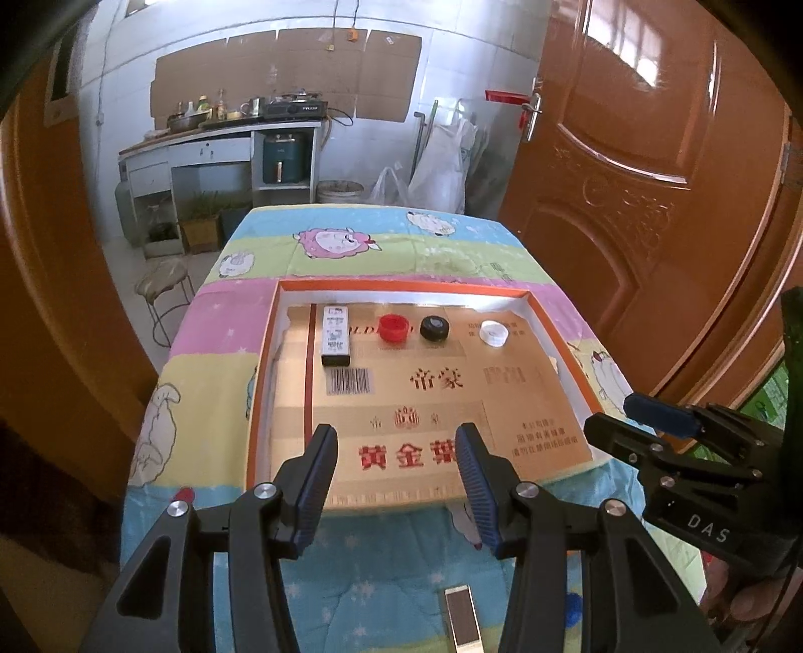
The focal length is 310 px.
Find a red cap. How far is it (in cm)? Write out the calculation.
Location: (394, 328)
Endpoints: (378, 325), (408, 332)
Size in the image = √((408 - 378)² + (332 - 325)²) = 31 px
Actual size ≈ 3.0 cm
Depth = focal length · actual size / size in the image = 310 · 3.0 / 31 = 30.0 cm
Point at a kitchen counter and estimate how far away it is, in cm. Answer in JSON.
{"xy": [221, 146], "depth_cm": 109.9}
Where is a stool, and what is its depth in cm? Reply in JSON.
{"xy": [163, 287], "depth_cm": 88.8}
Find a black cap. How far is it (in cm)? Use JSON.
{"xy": [434, 328], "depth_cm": 30.8}
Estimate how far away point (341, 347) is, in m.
0.267
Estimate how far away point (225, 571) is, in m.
0.138
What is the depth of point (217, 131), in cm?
101.7
